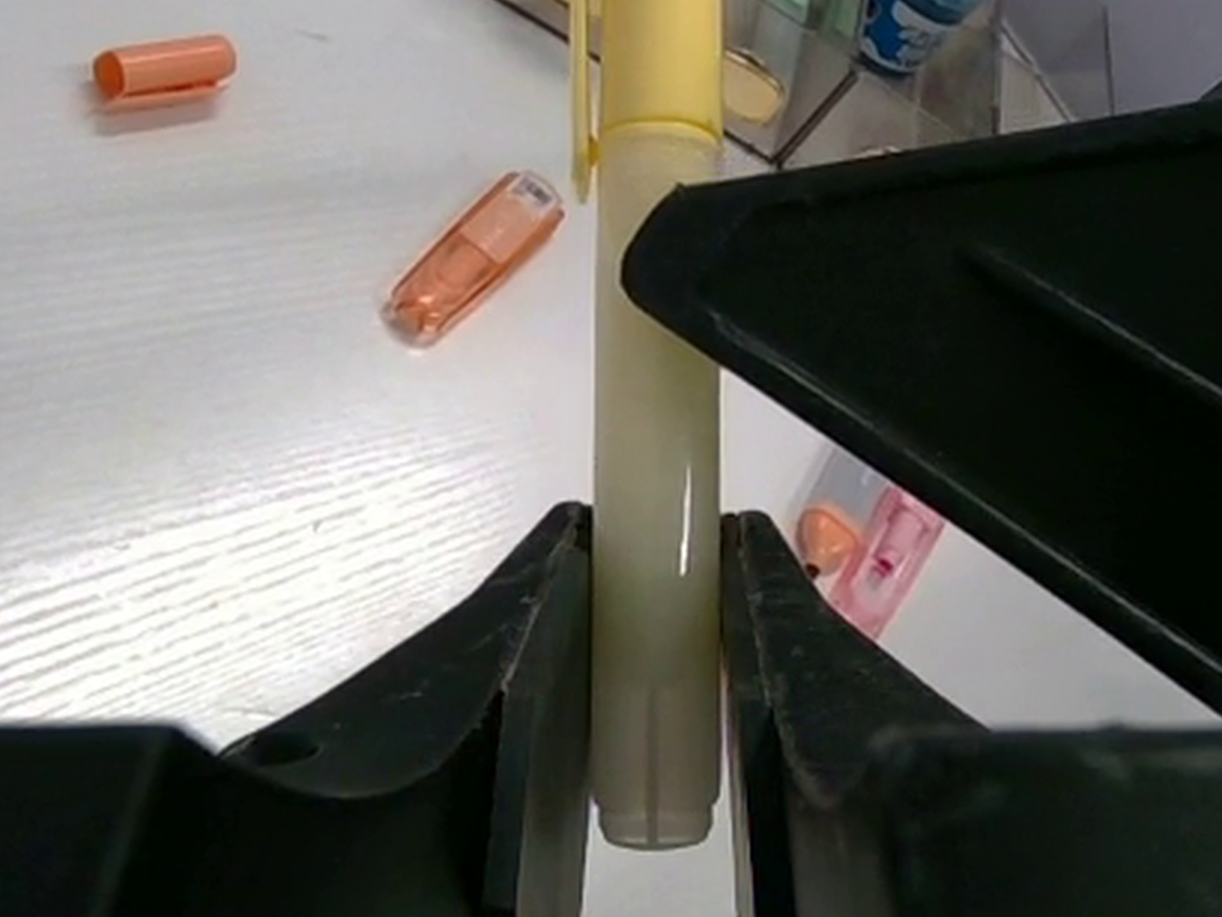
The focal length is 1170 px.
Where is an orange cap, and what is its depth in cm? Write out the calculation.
Pixel: (150, 73)
Edges: (97, 81), (234, 63)
Size in the image = sqrt((234 - 97)^2 + (81 - 63)^2) = 138 px
True size ≈ 4.1 cm
Depth = focal length * true size / size in the image = 1170 * 4.1 / 138 = 34.8 cm
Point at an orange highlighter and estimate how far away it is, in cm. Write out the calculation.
Pixel: (509, 222)
Edges: (446, 231), (501, 286)
Size in the image = sqrt((501 - 446)^2 + (286 - 231)^2) = 78 px
True size ≈ 2.6 cm
Depth = focal length * true size / size in the image = 1170 * 2.6 / 78 = 39.0 cm
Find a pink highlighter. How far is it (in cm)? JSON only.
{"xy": [873, 580], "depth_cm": 42.1}
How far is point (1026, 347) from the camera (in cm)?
11.3
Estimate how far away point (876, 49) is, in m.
0.599
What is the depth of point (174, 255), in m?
0.351
